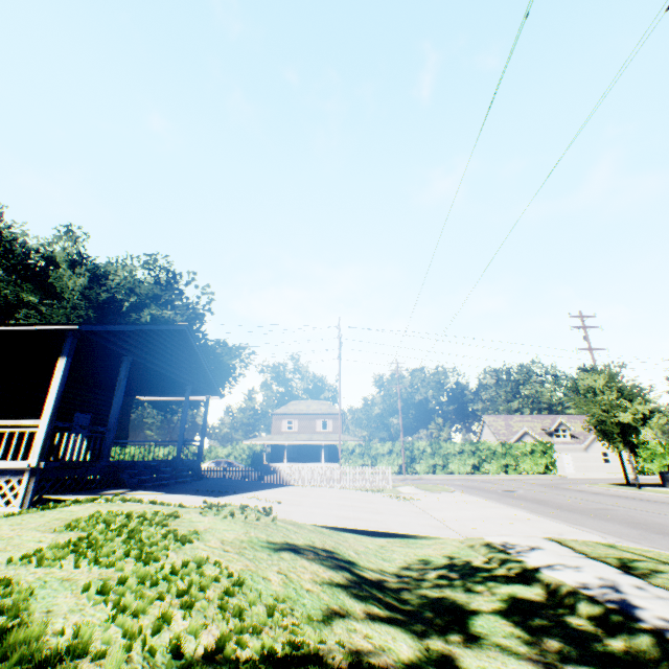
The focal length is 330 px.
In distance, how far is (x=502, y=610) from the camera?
4035mm

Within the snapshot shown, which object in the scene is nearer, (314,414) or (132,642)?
(132,642)

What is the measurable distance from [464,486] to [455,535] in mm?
15434

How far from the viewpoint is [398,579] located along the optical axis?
199 inches

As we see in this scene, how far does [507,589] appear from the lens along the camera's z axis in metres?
4.71

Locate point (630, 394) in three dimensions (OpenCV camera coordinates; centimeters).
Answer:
(1766, 358, 1994)

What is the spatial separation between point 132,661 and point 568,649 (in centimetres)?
382

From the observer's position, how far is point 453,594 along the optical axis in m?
4.52

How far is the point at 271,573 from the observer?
3717mm

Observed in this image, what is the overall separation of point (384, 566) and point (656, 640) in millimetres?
3437

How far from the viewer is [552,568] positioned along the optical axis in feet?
17.3

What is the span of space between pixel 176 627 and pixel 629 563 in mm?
6906

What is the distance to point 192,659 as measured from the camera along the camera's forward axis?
2.14 m

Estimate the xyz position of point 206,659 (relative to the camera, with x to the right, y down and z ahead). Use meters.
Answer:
(-0.83, 2.11, 2.17)

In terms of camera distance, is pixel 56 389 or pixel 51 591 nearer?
pixel 51 591

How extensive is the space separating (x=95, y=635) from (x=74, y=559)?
1567 mm

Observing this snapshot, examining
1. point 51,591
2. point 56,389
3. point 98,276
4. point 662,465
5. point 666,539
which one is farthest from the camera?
point 98,276

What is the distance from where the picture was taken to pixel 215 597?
2.83m

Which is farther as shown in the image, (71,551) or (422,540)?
(422,540)

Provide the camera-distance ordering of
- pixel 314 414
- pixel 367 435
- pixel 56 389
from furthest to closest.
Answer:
pixel 367 435
pixel 314 414
pixel 56 389

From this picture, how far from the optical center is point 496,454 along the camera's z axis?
3475 cm

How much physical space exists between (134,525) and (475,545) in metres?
6.31

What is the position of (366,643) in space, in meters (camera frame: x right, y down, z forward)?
(0.28, 2.69, 2.91)
